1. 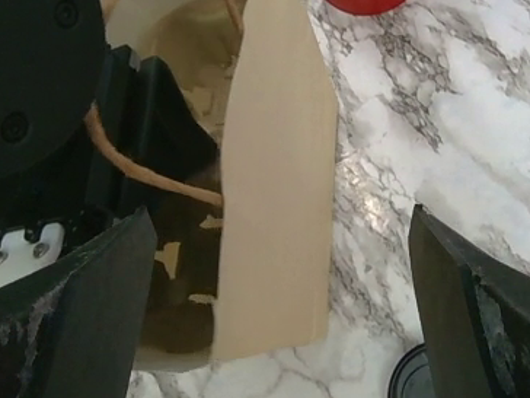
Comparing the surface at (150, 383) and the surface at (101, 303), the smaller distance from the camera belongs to the surface at (101, 303).
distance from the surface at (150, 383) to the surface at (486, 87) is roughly 39 centimetres
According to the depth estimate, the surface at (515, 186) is 47 centimetres from the camera.
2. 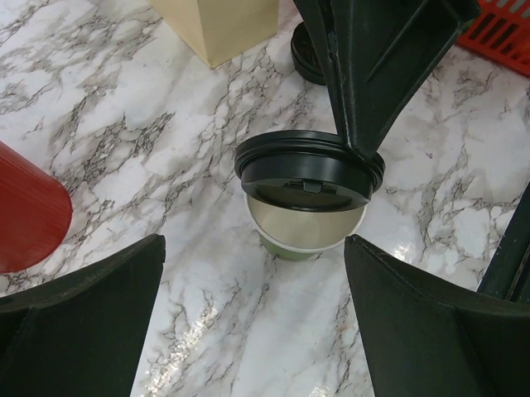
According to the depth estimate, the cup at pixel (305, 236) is 23 centimetres from the camera.
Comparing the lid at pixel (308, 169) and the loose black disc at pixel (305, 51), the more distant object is the loose black disc.
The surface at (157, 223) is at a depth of 33 centimetres.
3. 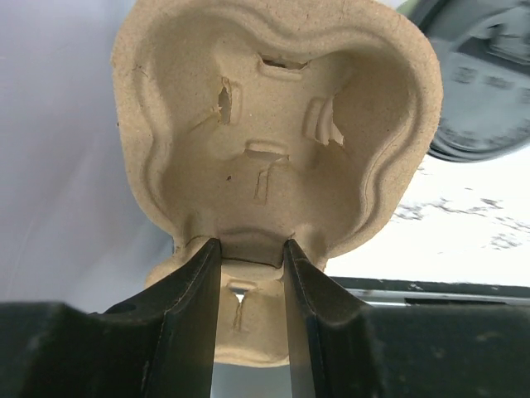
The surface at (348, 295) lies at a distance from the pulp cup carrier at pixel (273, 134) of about 9 centimetres.
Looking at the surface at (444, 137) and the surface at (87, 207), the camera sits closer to the surface at (444, 137).
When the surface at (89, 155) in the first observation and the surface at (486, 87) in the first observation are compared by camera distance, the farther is the surface at (486, 87) in the first observation.
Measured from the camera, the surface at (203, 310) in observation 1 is 33 centimetres away.
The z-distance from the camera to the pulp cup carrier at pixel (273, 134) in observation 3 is 15 centimetres.
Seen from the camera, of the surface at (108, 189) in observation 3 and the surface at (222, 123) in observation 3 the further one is the surface at (108, 189) in observation 3.
